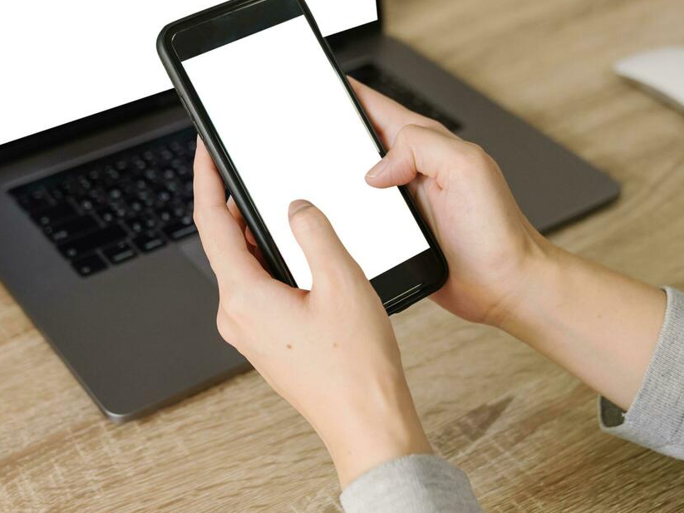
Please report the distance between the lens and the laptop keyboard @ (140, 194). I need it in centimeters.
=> 82.9 cm.
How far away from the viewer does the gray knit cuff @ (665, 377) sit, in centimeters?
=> 69.1 cm.
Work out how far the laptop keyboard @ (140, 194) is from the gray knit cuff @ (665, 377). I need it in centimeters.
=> 28.2 cm.
